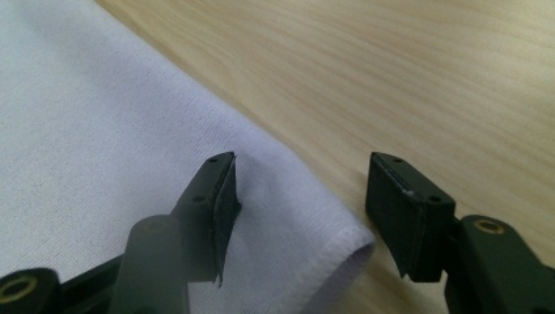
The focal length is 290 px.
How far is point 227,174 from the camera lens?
84 mm

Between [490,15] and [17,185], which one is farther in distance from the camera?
[490,15]

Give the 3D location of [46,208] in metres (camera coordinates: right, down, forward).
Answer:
(-0.084, 0.019, 0.103)

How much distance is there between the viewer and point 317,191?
0.087 meters

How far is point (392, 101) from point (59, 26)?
0.187m

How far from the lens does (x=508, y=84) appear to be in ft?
0.415

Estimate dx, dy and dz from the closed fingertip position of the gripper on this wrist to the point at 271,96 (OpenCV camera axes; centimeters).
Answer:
(-1.1, -3.5, 2.0)

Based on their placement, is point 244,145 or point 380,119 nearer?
point 244,145

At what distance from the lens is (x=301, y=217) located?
8.2 centimetres

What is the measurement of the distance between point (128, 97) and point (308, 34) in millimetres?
92

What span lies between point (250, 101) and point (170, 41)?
0.198 feet

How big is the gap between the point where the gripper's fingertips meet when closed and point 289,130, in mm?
22

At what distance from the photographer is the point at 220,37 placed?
15.0 centimetres

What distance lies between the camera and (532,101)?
122mm

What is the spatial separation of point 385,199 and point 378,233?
18 millimetres

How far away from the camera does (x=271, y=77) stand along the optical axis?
13.7 cm

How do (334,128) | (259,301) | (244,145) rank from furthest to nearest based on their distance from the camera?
(334,128) > (244,145) > (259,301)

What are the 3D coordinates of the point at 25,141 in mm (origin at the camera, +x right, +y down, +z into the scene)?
(-108, -6, 122)

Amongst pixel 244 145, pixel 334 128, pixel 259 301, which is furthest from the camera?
pixel 334 128

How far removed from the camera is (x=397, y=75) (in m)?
0.133

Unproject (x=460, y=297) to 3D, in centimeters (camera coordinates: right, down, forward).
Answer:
(4.1, 3.1, 6.2)

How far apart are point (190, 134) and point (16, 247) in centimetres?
7.1

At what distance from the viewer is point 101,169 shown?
0.108 meters

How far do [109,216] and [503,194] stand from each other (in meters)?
0.145

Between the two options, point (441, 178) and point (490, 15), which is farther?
point (490, 15)

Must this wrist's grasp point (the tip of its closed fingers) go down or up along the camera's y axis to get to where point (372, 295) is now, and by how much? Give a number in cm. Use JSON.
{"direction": "down", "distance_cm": 3.9}

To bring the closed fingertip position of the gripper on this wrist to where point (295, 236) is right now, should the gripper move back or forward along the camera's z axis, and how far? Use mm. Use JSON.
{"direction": "back", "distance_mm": 32}
